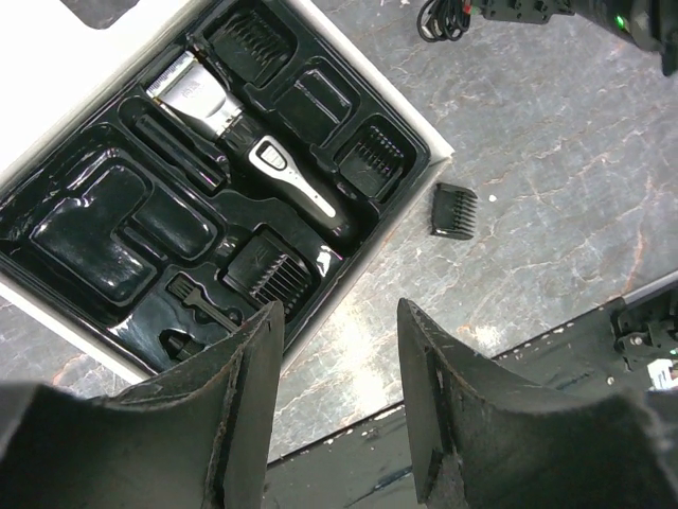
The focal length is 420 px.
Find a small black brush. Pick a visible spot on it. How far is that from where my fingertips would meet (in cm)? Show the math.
Where the fingertips would meet: pixel (340, 308), depth ≈ 14.9 cm
Small black brush: pixel (456, 204), depth ≈ 38.8 cm
Ahead = object depth − fingertip depth = 38.8 − 14.9 = 23.9 cm
Right of the fingertips ≈ 10.6 cm
Down from the fingertips ≈ -6.7 cm
Distance = √(ahead² + right² + down²) = √(23.9² + 10.6² + (-6.7)²) = 27.0 cm
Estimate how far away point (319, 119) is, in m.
0.321
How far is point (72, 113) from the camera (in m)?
0.250
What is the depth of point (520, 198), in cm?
42.4
